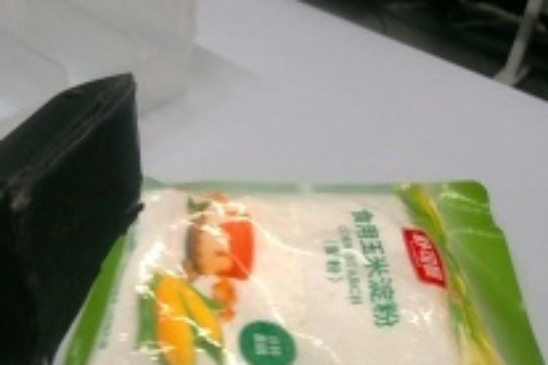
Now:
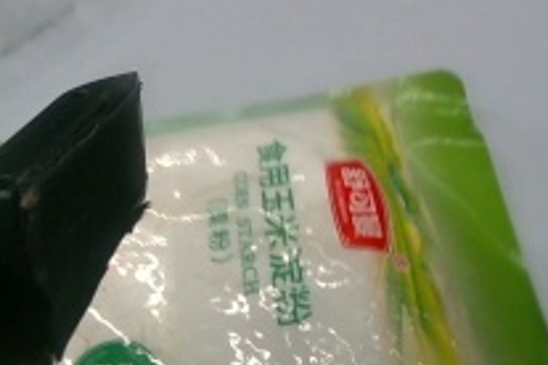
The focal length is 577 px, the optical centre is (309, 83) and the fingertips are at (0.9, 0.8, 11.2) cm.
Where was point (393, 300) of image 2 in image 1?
[453, 318]
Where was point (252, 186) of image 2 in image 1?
[352, 236]
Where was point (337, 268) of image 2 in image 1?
[414, 294]
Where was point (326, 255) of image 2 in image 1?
[407, 285]
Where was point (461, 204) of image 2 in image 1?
[488, 272]
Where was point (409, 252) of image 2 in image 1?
[459, 292]
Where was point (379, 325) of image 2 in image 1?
[445, 333]
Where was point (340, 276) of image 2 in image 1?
[417, 299]
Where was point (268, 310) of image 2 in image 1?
[369, 316]
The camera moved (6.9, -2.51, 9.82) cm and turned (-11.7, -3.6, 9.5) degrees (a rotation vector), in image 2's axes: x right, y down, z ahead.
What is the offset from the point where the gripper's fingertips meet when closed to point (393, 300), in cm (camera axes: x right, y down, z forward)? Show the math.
Same point in image 1: (453, 318)
Lens distortion: small
With the camera's turn undone = (453, 318) rotated by (11.7, 3.6, -9.5) degrees = (509, 165)
Parallax in y = 165 - 300 = -135 px
Pixels from centre = 165 - 83 = 82 px
Depth = (focal length * move down - pixels from centre * move ahead) / parallax = (577 * (-2.51) - 82 * 9.82) / (-135) = (-1448.27 - 805.24) / (-135) = -2253.51 / (-135) = 16.7 cm
Right of the camera = (x - centre x) * depth / focal length = (393 - 309) * 16.7 / 577 = 2.4 cm
Down from the camera = (y - centre y) * depth / focal length = (300 - 83) * 16.7 / 577 = 6.3 cm
Offset = (right, down, depth) - fingertips = (2.4, 6.3, 16.7) - (0.9, 0.8, 11.2) = (1.5, 5.5, 5.5) cm
Between the fingers? no
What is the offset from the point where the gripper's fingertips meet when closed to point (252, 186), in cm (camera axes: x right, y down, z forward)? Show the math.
Same point in image 1: (352, 236)
Lens distortion: small
With the camera's turn undone = (352, 236) rotated by (11.7, 3.6, -9.5) degrees = (401, 104)
Parallax in x = 401 - 252 = 149 px
Pixels from centre = 401 - 309 = 92 px
Depth = (focal length * move right - pixels from centre * move ahead) / parallax = (577 * 6.9 - 92 * 9.82) / 149 = (3981.3 - 903.44) / 149 = 3077.86 / 149 = 20.7 cm
Right of the camera = (x - centre x) * depth / focal length = (252 - 309) * 20.7 / 577 = -2.0 cm
Down from the camera = (y - centre y) * depth / focal length = (186 - 83) * 20.7 / 577 = 3.7 cm
Offset = (right, down, depth) - fingertips = (-2.0, 3.7, 20.7) - (0.9, 0.8, 11.2) = (-2.9, 2.9, 9.5) cm
Between the fingers? no
